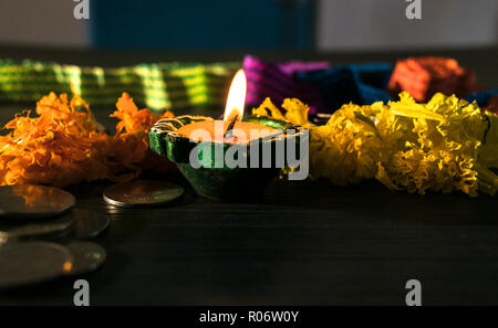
* **deeper object, the spot at pixel (376,263) vs the flame:** The flame.
* **the green painted diya at (224,171) camera distance:** 26.9 cm.
* **range to the metal coin at (142,193):** 28.0 cm.
* **distance camera to the spot at pixel (41,219):** 24.2 cm.
* **the spot at pixel (135,198) z-depth:** 27.6 cm.
